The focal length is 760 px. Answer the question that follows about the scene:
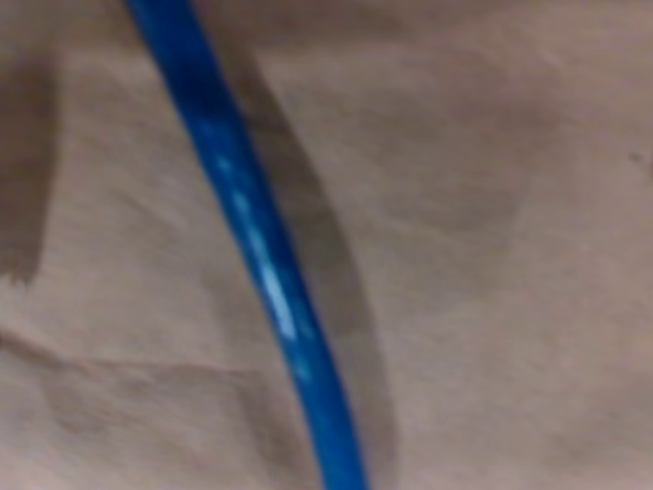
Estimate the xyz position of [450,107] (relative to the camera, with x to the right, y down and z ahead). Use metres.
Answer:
(0.016, -0.018, 0.100)

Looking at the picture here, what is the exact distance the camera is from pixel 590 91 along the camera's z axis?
0.322 feet

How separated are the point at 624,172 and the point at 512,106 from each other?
0.76 inches

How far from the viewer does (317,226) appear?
112 mm

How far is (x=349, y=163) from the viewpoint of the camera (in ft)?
0.348

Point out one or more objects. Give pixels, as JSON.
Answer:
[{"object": "bright-blue cable", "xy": [260, 266]}]

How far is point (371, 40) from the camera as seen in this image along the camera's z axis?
96 millimetres

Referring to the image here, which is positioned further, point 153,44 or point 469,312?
point 469,312

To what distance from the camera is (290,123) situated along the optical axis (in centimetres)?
10.3

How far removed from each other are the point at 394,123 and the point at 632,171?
0.034 meters

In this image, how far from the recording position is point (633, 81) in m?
0.097

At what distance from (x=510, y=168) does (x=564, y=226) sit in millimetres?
13

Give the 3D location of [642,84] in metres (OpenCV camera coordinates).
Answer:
(0.041, -0.021, 0.097)

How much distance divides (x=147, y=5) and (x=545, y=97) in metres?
0.051

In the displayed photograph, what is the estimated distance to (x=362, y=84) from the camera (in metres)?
0.099

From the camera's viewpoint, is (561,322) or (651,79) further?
(561,322)

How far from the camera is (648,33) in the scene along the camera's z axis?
93 mm
